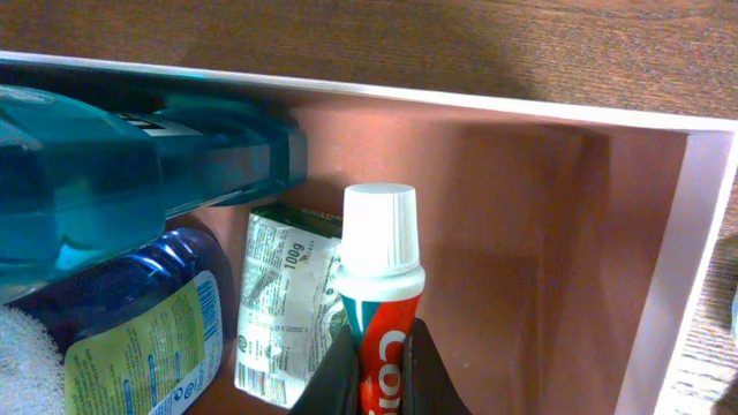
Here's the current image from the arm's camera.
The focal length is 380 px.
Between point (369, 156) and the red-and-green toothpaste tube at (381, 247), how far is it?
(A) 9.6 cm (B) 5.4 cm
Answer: A
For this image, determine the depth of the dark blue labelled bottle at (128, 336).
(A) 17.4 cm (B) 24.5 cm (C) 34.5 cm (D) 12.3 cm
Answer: D
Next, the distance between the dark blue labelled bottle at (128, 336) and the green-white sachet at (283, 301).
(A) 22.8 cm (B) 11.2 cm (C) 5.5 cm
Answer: C
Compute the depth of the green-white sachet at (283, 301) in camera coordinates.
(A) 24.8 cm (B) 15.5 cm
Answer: B
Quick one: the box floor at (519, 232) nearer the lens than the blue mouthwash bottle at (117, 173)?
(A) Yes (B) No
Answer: B
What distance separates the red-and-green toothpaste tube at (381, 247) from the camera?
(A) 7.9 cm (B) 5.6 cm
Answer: A
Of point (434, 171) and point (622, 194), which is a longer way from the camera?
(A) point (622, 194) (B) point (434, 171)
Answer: B
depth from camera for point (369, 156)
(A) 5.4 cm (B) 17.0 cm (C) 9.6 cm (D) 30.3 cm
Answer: B
